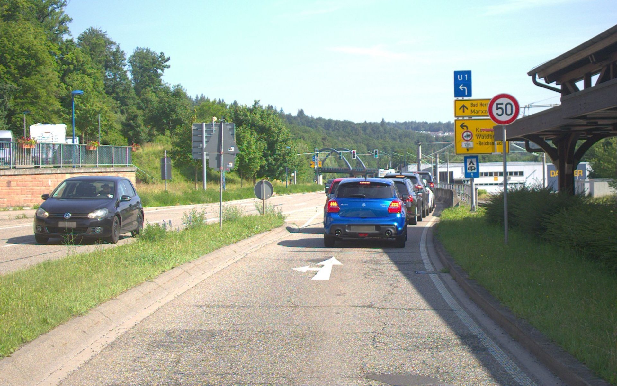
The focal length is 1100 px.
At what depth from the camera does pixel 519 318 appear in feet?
34.5

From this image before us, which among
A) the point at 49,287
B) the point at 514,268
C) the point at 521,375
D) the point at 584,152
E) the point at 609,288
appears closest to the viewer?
the point at 521,375

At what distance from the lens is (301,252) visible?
2107 cm

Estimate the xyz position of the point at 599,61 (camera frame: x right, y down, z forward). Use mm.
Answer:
(7961, -3452, 29925)

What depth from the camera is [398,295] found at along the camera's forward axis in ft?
44.7

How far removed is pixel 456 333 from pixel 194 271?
605cm

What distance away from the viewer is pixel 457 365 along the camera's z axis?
8.48 m

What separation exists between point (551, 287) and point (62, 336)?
6.27m

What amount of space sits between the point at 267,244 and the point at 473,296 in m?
9.82

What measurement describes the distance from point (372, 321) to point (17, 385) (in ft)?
15.1

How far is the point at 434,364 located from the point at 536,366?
81 cm

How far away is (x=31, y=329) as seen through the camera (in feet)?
28.6

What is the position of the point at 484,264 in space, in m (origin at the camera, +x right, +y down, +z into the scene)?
(2.57, 1.07, 15.88)

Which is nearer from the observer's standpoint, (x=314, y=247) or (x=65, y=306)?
(x=65, y=306)

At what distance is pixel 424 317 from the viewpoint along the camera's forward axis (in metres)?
11.5

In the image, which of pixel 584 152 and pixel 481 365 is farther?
pixel 584 152

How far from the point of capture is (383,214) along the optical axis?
901 inches

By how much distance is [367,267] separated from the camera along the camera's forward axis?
696 inches

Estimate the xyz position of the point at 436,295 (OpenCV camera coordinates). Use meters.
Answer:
(1.61, 1.32, 13.67)

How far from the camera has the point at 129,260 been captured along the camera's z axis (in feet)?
51.1

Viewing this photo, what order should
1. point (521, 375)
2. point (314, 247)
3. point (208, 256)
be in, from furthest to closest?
1. point (314, 247)
2. point (208, 256)
3. point (521, 375)

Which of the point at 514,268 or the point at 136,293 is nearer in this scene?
the point at 136,293

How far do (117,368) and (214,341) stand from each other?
1.63 metres
